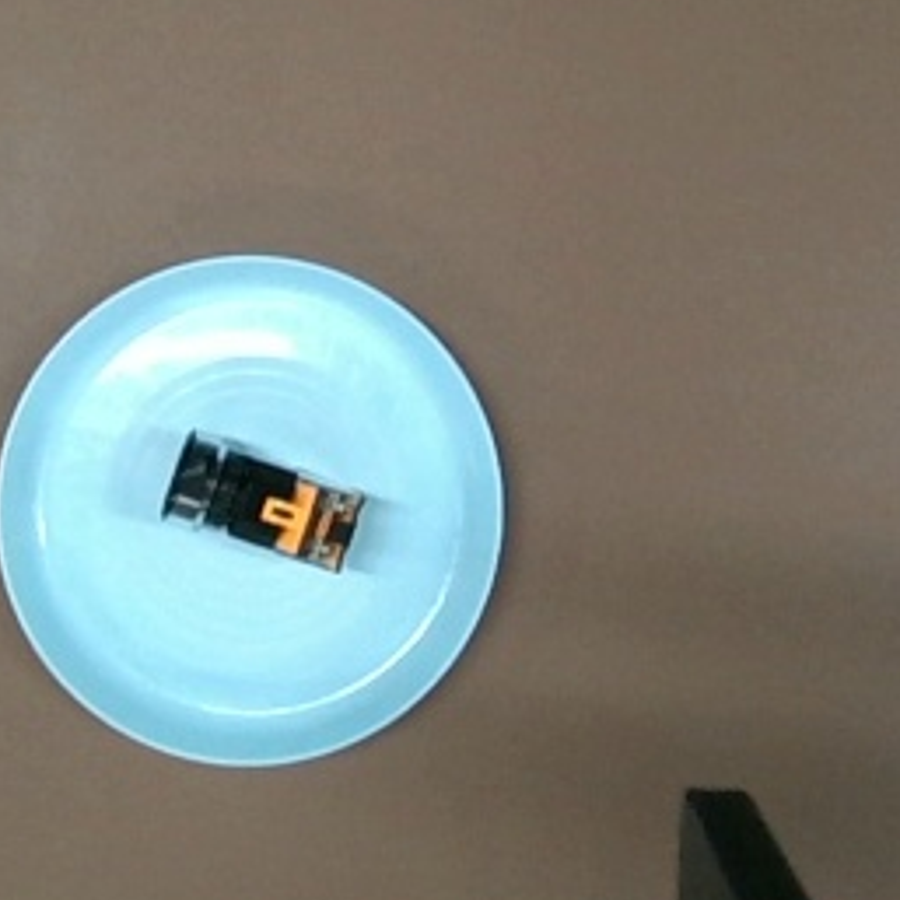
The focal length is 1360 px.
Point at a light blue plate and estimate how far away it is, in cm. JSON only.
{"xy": [218, 649], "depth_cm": 50.8}
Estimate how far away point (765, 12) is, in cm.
51.8
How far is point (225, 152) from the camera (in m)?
0.52
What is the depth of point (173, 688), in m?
0.51
